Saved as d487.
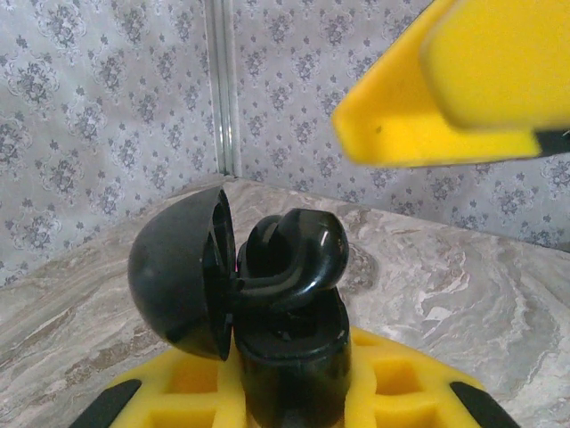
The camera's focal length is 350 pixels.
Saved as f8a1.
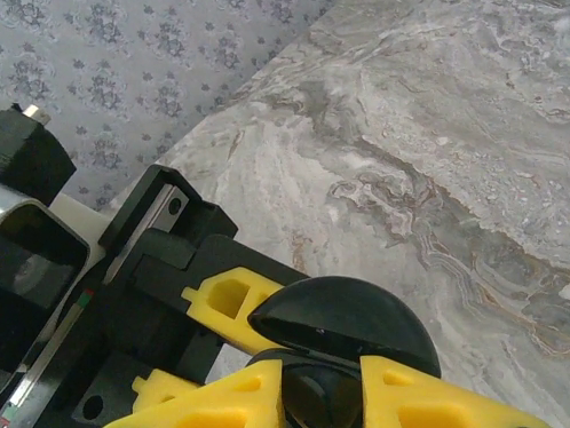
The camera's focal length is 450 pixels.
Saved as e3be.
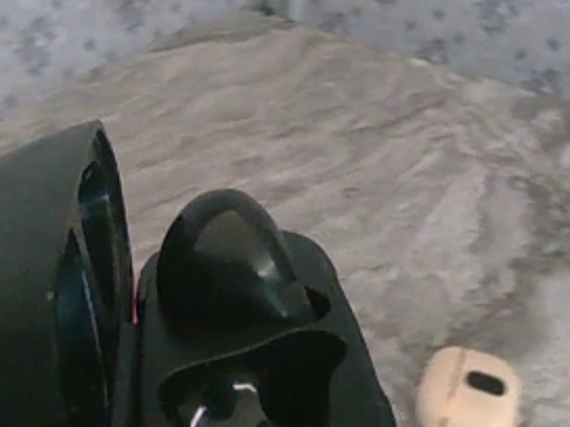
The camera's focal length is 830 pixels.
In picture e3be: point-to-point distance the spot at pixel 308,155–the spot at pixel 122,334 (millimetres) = 524
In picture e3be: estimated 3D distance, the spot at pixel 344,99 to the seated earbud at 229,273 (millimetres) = 610
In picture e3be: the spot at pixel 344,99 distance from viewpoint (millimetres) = 676
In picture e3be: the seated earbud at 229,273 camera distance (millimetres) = 76
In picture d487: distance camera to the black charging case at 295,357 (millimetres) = 53
